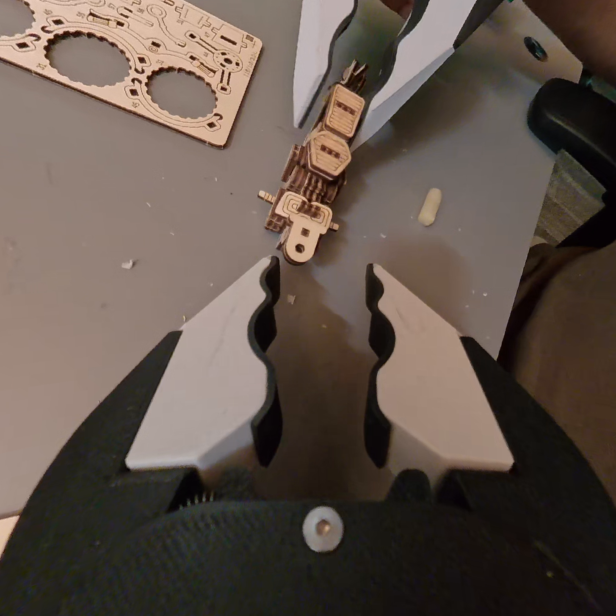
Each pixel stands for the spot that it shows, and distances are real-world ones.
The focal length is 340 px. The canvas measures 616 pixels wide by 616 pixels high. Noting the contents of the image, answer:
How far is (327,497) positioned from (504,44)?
1.411 feet

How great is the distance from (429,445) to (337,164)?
0.12 meters

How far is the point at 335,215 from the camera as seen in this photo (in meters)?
0.19

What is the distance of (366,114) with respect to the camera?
5.98 inches

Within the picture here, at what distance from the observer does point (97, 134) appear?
0.16m

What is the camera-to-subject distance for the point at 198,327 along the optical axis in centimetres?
9.9

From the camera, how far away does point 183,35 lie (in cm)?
18.8

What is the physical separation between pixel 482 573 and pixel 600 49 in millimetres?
356

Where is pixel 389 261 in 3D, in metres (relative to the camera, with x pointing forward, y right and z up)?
(0.192, 0.048, 0.028)

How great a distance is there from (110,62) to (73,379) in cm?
15.3

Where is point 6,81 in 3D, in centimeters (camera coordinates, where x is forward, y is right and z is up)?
(15.2, -12.8, 9.8)

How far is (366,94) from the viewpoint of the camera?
0.746 feet

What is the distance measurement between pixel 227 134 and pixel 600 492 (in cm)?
19.5

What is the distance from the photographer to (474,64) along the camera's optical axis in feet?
0.95

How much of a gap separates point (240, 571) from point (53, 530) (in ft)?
0.10

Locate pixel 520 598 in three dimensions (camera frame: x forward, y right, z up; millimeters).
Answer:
(43, 28, -37)

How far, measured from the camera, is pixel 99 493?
62 mm

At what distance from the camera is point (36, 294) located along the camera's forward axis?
5.22 inches
